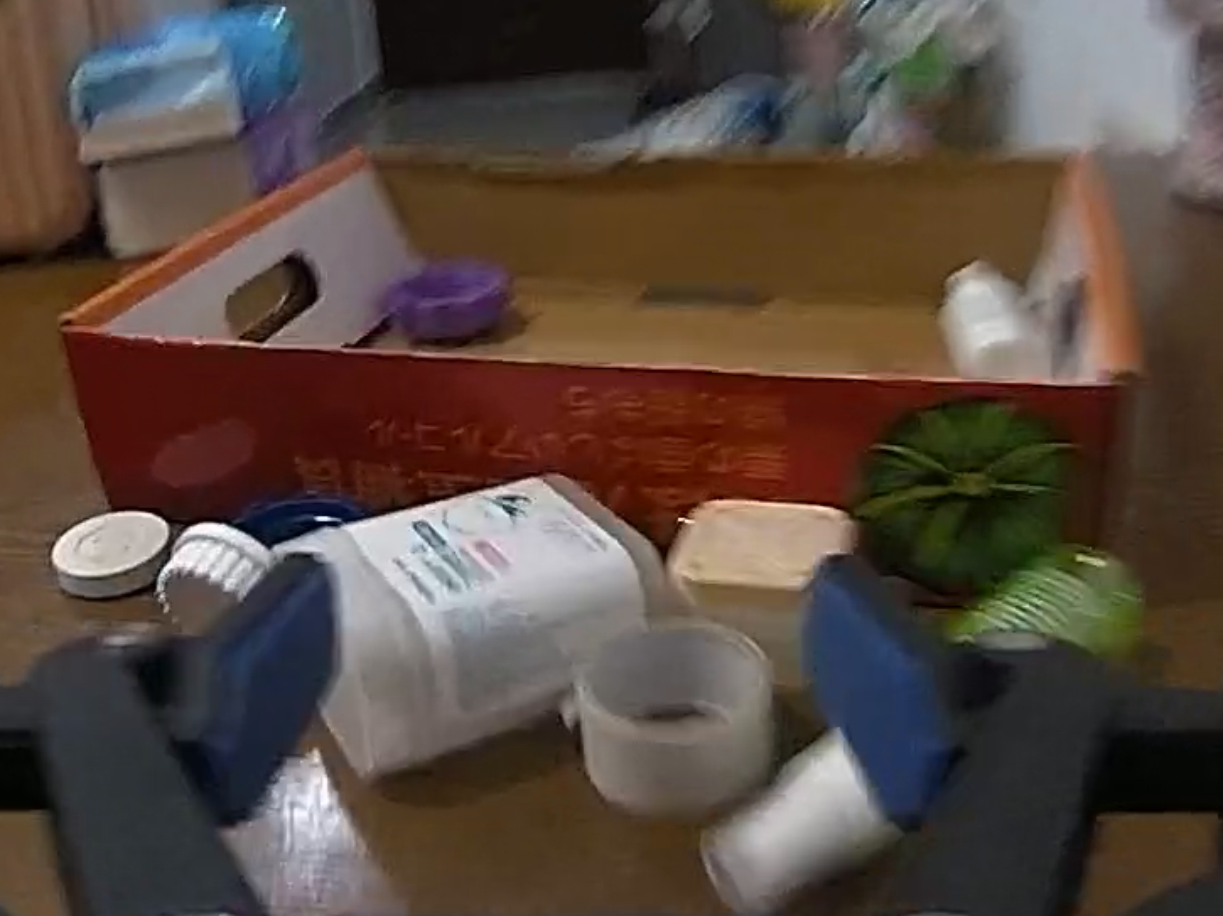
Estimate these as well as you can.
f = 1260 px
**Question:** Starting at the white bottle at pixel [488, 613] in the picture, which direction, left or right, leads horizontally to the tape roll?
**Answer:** right

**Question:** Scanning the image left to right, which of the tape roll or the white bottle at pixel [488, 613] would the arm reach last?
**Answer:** the tape roll

